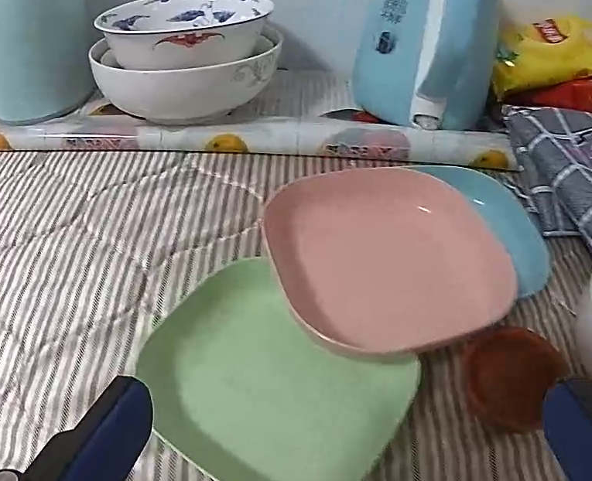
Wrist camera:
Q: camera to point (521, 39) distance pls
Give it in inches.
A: 18.7 inches
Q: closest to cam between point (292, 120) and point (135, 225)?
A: Point (135, 225)
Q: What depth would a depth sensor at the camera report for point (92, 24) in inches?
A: 20.2 inches
